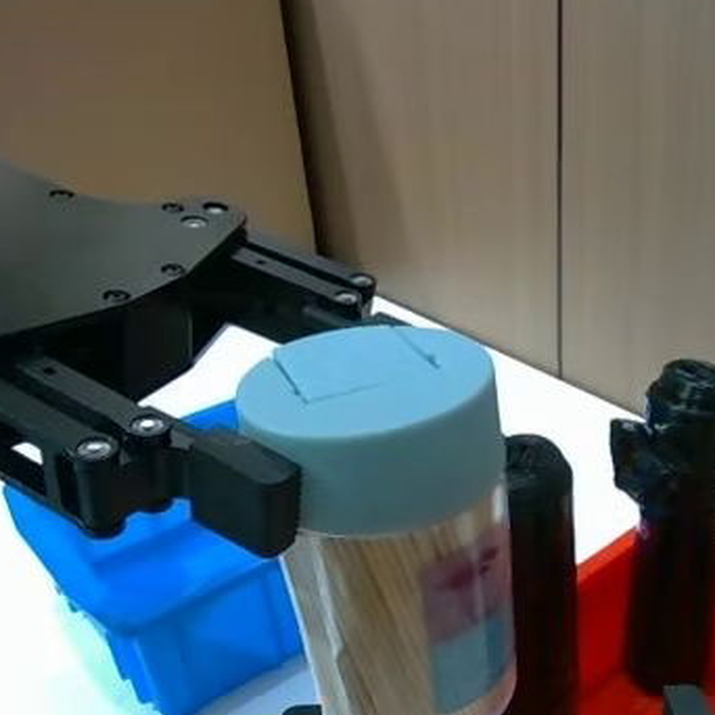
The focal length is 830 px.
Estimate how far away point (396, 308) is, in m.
0.891
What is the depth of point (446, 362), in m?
0.154
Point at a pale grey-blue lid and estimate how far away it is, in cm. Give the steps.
Position in the image: (383, 410)
Edges: (264, 444), (499, 413)
Size in the image = √((499 − 264)² + (444 − 413)²) = 237 px
Physical size ≈ 4.2 cm
Distance = focal length × physical size ÷ size in the image = 830 × 4.2 ÷ 237 = 14.7 cm
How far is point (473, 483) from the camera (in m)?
0.148
